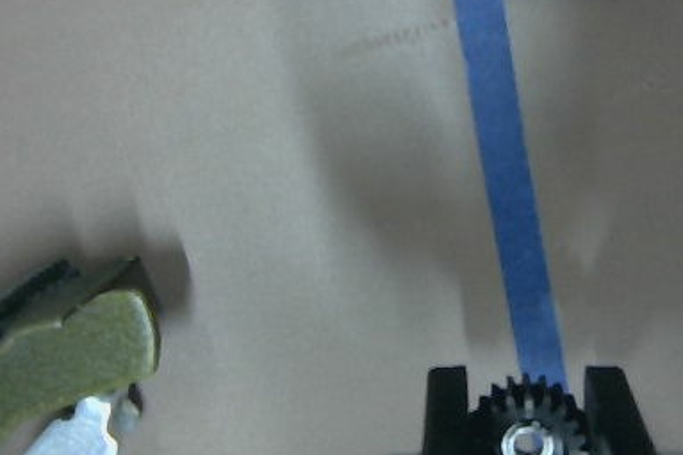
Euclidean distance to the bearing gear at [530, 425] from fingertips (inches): 0.4
